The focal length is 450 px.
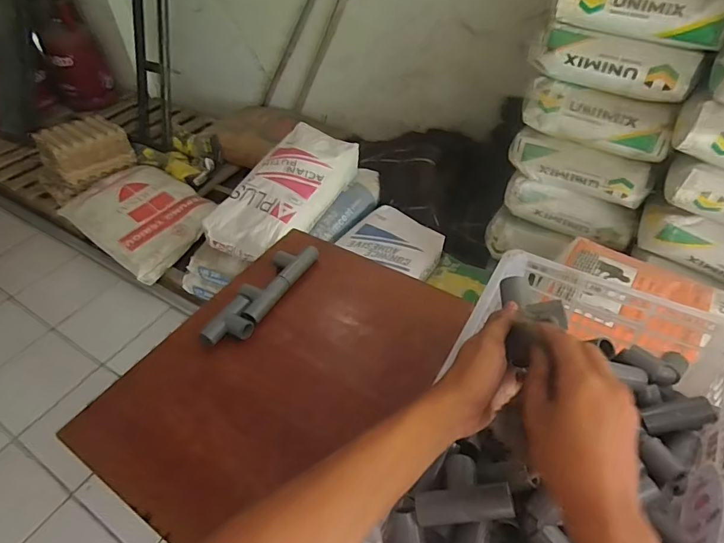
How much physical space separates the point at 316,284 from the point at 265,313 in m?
0.103

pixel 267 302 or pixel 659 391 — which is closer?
pixel 659 391

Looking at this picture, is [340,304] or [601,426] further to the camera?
[340,304]

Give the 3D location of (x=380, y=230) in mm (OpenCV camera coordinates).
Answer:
(59, -133, 1424)

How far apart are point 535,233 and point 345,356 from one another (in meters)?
0.907

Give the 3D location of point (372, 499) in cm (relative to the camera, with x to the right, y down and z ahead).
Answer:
(0.8, 17.5, 35.0)

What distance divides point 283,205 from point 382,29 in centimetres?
106.8

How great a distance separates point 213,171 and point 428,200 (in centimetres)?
106.3

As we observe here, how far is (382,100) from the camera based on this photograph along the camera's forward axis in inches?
81.40

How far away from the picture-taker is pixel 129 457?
0.554 metres

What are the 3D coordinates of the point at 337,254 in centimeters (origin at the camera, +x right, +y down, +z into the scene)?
(-4.5, -3.2, 81.1)

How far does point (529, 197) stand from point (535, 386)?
1035 millimetres

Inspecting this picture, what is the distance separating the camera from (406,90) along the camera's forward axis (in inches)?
77.67

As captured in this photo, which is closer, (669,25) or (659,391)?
(659,391)

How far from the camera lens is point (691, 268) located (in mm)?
1070

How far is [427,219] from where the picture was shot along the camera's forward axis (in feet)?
4.997

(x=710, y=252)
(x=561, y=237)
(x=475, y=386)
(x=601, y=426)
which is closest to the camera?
(x=601, y=426)

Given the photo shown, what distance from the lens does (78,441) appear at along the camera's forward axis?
567 millimetres

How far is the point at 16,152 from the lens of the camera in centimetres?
220.8

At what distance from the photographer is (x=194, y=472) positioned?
55.3cm

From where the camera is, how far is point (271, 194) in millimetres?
1304

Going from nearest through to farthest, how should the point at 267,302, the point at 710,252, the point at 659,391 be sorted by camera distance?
the point at 659,391 < the point at 267,302 < the point at 710,252

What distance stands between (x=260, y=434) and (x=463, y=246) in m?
1.248
